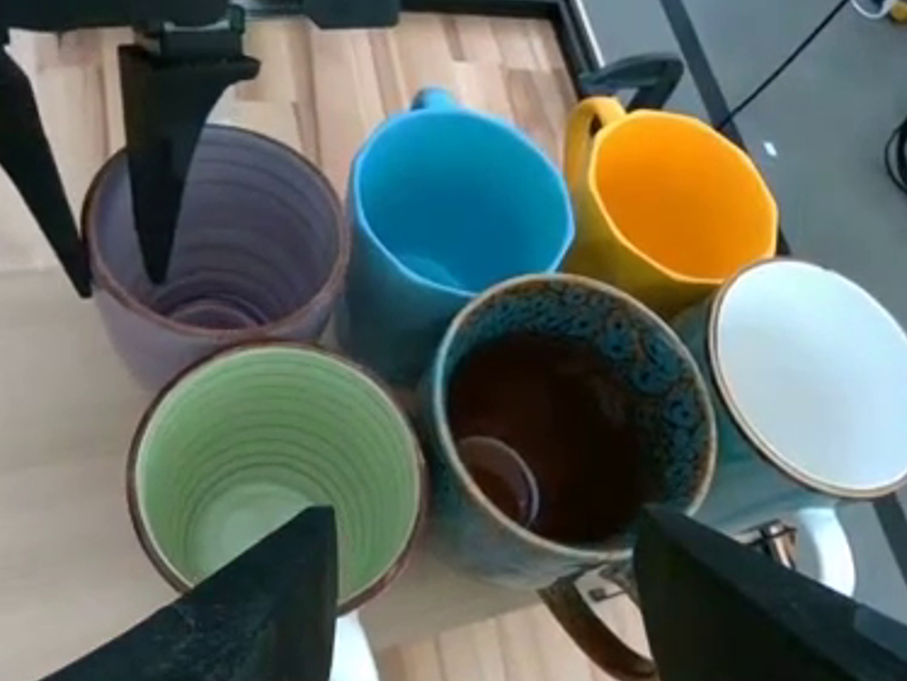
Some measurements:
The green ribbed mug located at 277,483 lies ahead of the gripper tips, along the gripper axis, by 13.8 cm.
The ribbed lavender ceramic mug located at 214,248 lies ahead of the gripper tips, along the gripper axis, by 22.4 cm.
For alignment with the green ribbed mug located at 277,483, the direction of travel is left.
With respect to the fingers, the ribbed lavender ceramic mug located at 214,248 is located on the left.
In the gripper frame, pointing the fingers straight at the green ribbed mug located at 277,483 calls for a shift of 5.8 cm to the left and 6.1 cm down.
